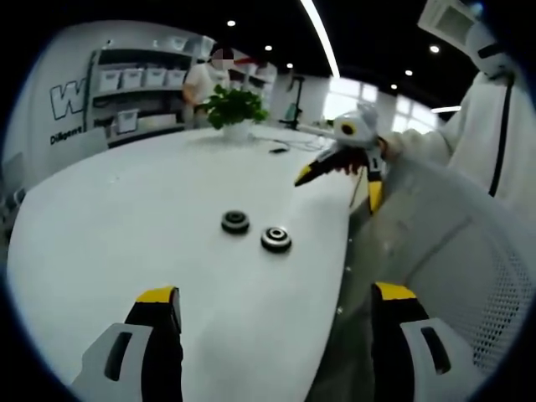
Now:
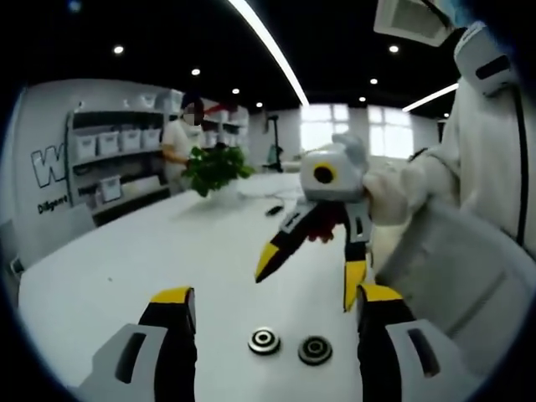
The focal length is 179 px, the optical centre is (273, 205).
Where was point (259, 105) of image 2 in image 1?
[289, 65]
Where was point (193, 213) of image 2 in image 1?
[204, 144]
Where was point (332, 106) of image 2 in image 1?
[362, 85]
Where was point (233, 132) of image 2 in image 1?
[258, 86]
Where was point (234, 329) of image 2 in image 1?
[215, 213]
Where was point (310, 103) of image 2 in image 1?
[341, 76]
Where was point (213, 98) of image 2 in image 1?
[244, 51]
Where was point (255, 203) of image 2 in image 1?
[263, 144]
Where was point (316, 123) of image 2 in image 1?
[342, 96]
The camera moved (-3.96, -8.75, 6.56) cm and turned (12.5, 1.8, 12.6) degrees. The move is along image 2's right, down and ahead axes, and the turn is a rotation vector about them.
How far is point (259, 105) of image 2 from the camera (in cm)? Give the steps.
In image 1: (289, 65)
Lens distortion: too large to triangulate
Depth ≈ 468.4 cm
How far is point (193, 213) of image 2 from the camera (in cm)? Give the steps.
In image 1: (204, 144)
Lens distortion: too large to triangulate
Depth ≈ 76.6 cm
